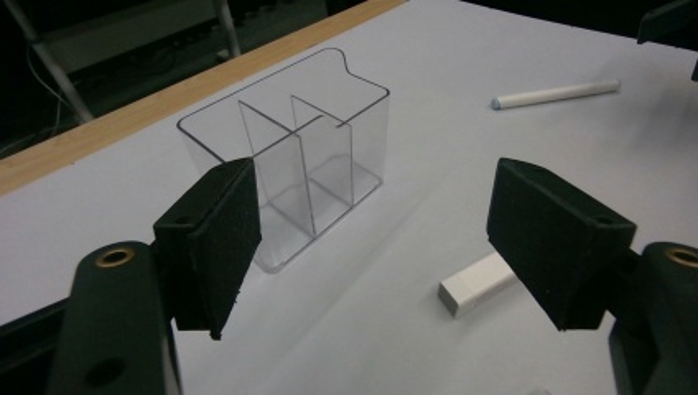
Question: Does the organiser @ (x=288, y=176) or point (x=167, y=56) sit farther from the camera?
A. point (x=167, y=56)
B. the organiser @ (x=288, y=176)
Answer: A. point (x=167, y=56)

